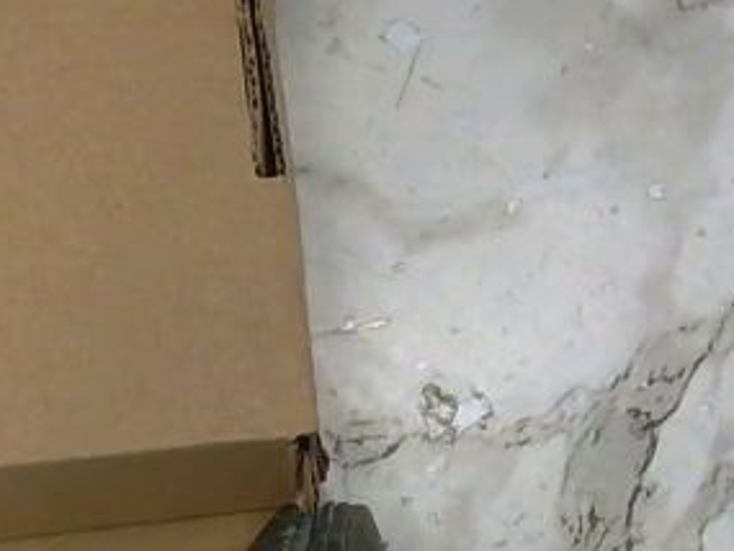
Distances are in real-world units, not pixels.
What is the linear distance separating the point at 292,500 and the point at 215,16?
0.251 ft

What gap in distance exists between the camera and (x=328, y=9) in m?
0.21

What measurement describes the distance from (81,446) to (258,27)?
0.237 feet

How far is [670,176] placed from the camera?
0.649 ft

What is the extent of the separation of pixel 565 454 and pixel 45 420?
0.284ft

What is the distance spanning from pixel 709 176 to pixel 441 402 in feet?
0.23

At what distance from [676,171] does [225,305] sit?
0.10 metres

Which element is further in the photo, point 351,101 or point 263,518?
point 351,101

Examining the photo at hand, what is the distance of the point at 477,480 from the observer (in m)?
0.17

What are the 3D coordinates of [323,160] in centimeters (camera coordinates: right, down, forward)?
(-0.8, -2.1, 19.4)

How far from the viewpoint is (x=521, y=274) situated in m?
0.19

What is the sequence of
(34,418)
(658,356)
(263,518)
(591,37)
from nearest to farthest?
(34,418) < (263,518) < (658,356) < (591,37)

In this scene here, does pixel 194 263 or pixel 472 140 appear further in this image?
pixel 472 140

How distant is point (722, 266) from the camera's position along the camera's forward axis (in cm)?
19.0

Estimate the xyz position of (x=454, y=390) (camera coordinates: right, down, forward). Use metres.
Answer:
(0.015, 0.020, 0.175)

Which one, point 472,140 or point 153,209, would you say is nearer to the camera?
point 153,209

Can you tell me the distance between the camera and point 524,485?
0.17 meters

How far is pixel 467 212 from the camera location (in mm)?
191

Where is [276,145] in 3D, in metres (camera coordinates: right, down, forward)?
(-0.014, -0.019, 0.155)

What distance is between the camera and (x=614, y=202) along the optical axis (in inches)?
7.65

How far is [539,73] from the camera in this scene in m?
0.21

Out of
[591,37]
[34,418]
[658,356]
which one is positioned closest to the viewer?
[34,418]

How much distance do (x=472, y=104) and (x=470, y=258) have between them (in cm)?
3.4
